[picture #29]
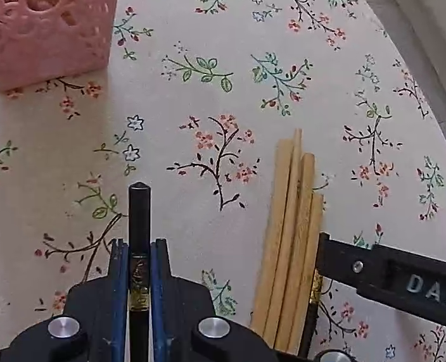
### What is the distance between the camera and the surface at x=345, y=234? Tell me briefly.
Depth: 9.2 inches.

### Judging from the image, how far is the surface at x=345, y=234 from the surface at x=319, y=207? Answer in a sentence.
I get 1.1 inches.

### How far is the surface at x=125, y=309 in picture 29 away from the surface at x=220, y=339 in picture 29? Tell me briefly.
About 1.0 inches.

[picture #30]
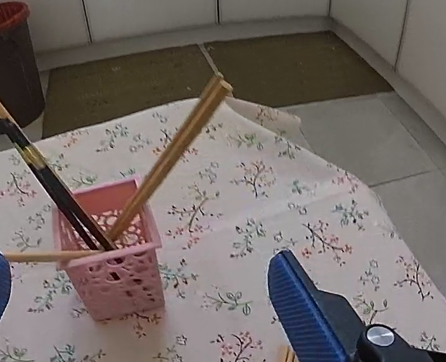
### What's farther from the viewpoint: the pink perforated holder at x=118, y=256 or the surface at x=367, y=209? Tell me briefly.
Probably the surface at x=367, y=209.

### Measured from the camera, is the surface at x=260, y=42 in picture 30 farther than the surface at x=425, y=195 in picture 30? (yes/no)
Yes.

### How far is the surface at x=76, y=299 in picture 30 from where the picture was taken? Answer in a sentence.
It's roughly 13.3 inches from the lens.

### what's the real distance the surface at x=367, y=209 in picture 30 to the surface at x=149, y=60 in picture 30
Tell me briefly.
Best guess: 36.3 inches.

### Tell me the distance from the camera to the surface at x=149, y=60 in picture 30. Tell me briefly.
Estimated at 45.4 inches.

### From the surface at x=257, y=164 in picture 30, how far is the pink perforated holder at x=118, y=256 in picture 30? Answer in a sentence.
They're about 9.8 inches apart.

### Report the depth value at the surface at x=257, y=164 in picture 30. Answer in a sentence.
That's 18.5 inches.

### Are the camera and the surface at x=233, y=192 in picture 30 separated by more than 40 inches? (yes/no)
No.

